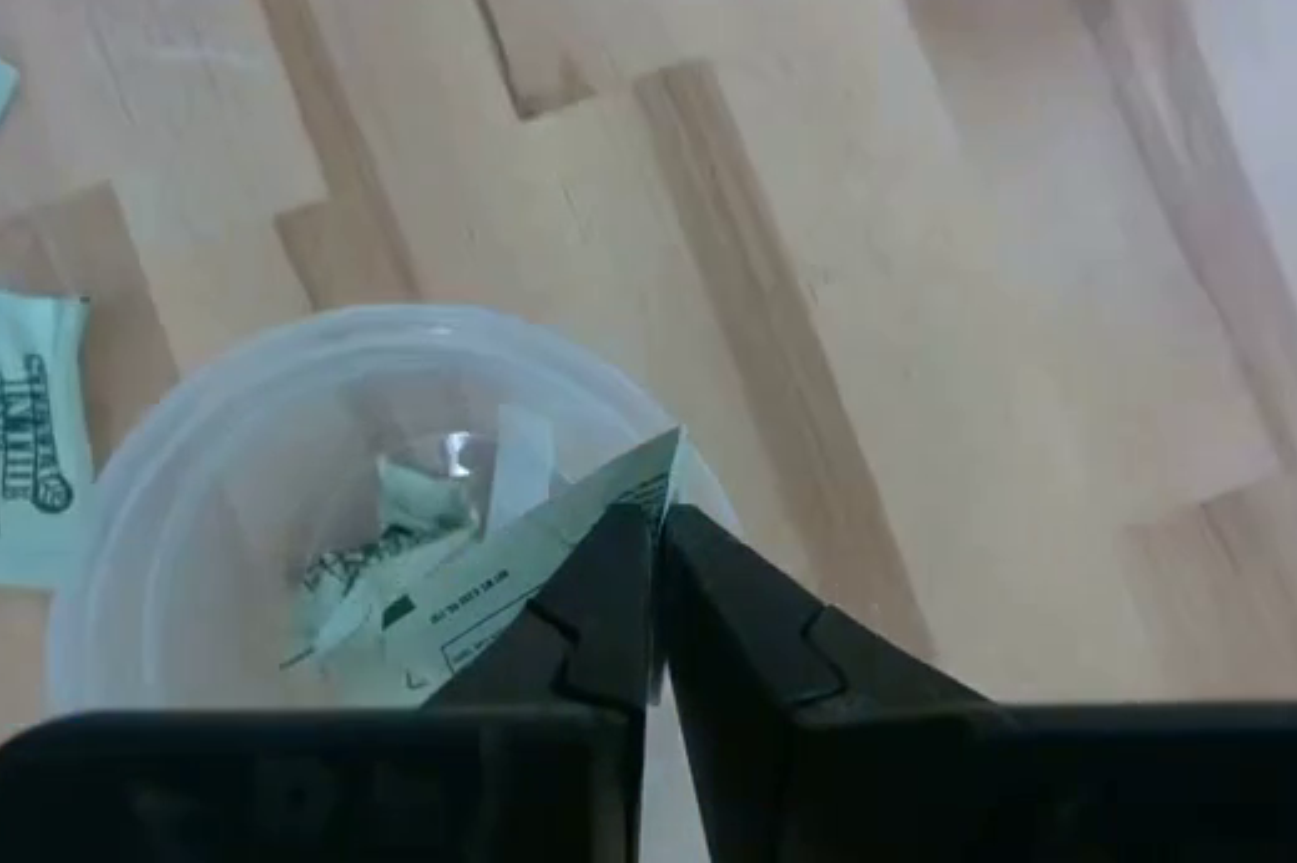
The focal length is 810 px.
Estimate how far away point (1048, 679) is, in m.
0.169
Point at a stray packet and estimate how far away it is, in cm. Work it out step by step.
Location: (13, 512)
Endpoints: (9, 583), (29, 297)
Size in the image = √((29 - 9)² + (583 - 297)²) = 287 px
Real size ≈ 6.0 cm
Depth = focal length × real size / size in the image = 810 × 6.0 / 287 = 16.9 cm
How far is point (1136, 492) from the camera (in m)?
0.170
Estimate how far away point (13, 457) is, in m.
0.167
